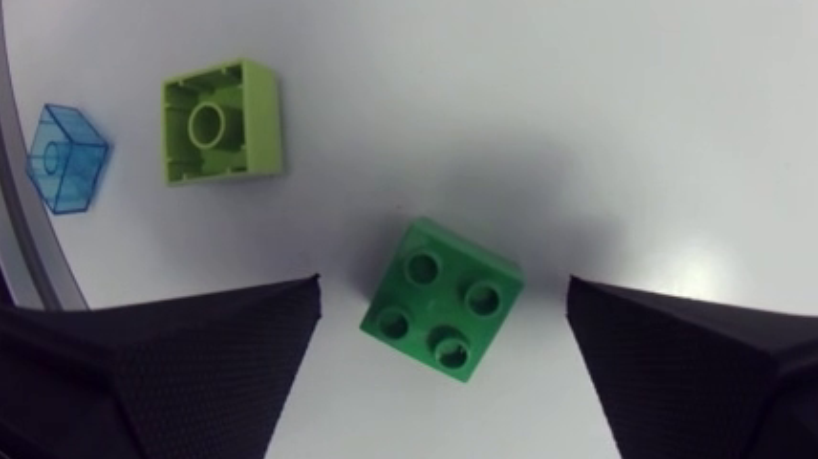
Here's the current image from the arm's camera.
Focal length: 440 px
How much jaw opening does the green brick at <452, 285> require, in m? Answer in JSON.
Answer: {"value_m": 0.031}
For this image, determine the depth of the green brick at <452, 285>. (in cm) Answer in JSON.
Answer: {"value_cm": 10.4}
